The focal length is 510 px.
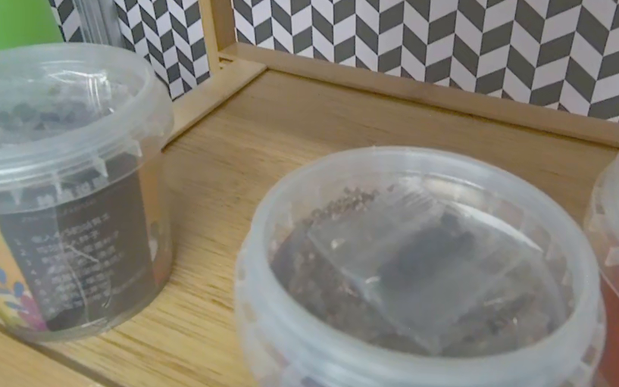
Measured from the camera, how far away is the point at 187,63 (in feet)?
2.02

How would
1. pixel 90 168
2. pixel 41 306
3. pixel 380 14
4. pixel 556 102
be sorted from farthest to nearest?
pixel 380 14
pixel 556 102
pixel 41 306
pixel 90 168

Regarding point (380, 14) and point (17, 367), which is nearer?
point (17, 367)

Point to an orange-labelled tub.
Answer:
(37, 198)

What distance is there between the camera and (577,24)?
373 millimetres

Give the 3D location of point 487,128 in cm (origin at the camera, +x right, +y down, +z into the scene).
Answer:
(9.5, -3.2, 25.7)

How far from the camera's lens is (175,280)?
0.19 m

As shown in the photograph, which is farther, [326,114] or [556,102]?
[556,102]

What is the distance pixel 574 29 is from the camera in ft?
1.23

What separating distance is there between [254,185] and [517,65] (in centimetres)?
29.3

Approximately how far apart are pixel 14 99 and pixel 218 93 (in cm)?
13.5

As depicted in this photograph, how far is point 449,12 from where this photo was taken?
0.42 meters

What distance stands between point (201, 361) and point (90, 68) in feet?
0.31

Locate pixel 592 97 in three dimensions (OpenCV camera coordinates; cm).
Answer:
(23.8, -7.6, 39.7)

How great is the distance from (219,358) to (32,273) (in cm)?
5.7

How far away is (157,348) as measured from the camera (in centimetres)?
16.7

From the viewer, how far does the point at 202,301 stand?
7.05 inches

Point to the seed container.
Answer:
(416, 372)

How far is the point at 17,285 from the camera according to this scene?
0.515ft
